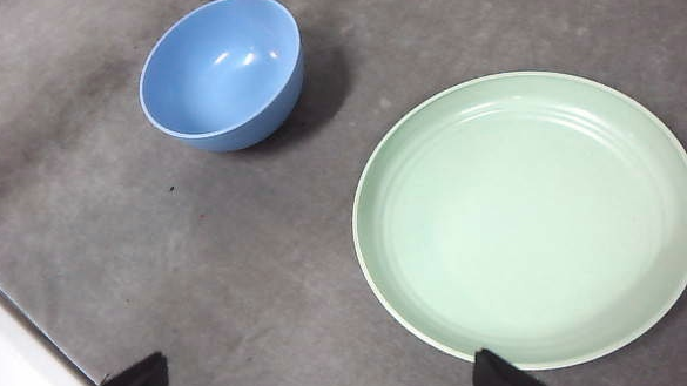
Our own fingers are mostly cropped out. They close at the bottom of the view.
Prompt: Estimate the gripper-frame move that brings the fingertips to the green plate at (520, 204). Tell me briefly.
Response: Shift 13.0 cm right, 3.1 cm down and 22.8 cm forward.

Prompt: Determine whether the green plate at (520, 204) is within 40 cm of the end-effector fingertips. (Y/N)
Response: Y

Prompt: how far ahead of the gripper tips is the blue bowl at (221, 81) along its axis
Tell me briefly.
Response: 38.3 cm from the fingertips.

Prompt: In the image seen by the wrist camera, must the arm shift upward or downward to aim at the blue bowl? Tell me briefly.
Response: Up, as the camera sees it.

